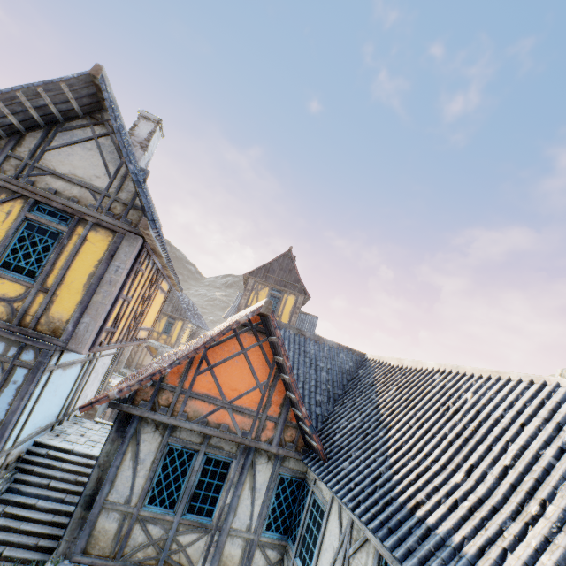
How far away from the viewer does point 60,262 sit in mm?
6562

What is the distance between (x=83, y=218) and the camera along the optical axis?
6.81 meters

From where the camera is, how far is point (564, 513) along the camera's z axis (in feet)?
10.2

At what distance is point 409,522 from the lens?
3832 millimetres

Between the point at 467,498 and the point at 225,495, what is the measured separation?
196 inches

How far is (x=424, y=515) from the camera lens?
3842 mm

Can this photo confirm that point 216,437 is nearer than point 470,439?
No

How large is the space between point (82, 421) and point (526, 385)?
39.1 feet

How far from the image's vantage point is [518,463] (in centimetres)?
387

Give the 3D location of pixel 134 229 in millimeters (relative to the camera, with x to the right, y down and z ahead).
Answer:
(-3676, -1328, 7023)

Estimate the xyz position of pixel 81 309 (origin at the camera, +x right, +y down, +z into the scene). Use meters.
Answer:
(-4.60, 0.62, 6.48)

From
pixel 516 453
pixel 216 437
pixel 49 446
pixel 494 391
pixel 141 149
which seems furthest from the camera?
pixel 141 149

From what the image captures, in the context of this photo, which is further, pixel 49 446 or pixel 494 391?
pixel 49 446

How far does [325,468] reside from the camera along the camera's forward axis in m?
5.76

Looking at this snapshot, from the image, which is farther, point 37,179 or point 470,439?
point 37,179

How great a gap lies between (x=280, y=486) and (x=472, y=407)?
466 cm

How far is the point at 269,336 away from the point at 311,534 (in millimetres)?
4160

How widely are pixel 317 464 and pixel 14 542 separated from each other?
6228 millimetres

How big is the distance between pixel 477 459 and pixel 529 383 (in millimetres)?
1850

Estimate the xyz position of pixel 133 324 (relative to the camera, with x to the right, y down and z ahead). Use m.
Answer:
(-5.11, 1.41, 9.71)

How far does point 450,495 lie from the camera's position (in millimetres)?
3959

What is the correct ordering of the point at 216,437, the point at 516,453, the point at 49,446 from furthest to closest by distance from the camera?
the point at 49,446, the point at 216,437, the point at 516,453

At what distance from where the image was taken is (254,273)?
20219mm
